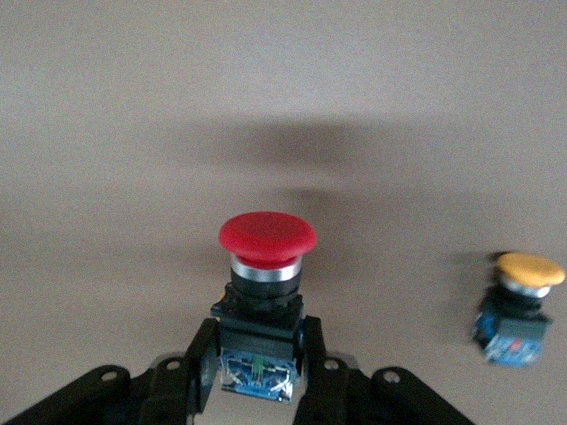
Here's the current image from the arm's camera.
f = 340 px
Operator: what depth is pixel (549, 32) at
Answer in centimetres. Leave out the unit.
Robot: 21.4
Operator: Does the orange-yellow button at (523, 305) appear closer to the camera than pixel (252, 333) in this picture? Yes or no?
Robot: No
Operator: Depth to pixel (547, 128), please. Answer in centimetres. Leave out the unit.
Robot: 23.0
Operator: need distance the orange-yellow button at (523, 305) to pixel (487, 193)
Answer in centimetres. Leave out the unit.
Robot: 8.4
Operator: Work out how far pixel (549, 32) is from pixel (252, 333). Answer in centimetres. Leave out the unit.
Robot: 25.4
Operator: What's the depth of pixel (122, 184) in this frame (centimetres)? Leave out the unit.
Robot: 26.5
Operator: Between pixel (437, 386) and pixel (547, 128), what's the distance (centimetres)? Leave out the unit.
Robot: 22.3
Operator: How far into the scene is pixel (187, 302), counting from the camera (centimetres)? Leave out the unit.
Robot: 29.1
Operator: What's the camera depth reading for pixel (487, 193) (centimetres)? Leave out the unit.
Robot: 24.6
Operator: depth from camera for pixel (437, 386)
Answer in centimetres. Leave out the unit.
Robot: 29.6
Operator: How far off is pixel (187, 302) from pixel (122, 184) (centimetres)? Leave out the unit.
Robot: 11.0
